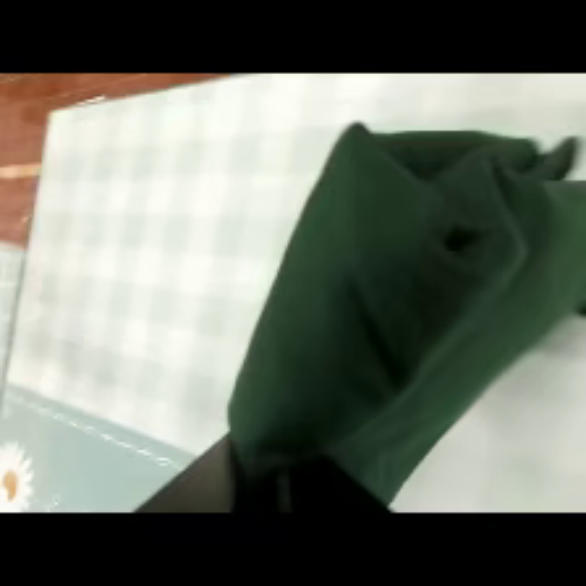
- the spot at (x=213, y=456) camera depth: 165 millimeters
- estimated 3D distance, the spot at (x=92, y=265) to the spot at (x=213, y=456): 629 millimeters
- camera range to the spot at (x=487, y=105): 423 millimeters
